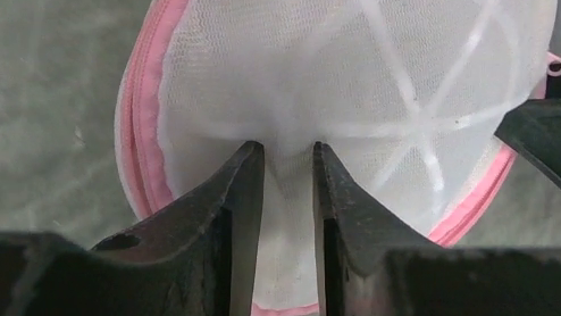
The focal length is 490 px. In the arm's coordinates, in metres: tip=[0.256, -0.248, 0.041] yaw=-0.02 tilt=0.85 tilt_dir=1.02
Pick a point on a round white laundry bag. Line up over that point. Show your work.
Round white laundry bag: pixel (346, 30)
Where the gripper would land: (287, 150)
Offset right in the picture: about 0.011 m
Offset up in the picture: about 0.037 m
Picture right, in the arm's axes = (cos(yaw), sin(yaw)) = (cos(-0.02), sin(-0.02)) = (1.000, -0.020)
Picture up, in the arm's axes = (-sin(yaw), cos(yaw)) = (0.020, 1.000)
Move = offset right * picture right + offset up * picture up = 0.011 * (1.000, -0.020) + 0.037 * (0.020, 1.000) = (0.012, 0.037) m
New position = tip + move = (0.256, -0.248) + (0.012, 0.037) = (0.268, -0.211) m
Distance to move = sqrt(0.012^2 + 0.037^2) = 0.039 m
Lined up before the move (within 0.02 m)? 0.039 >= 0.02, so no
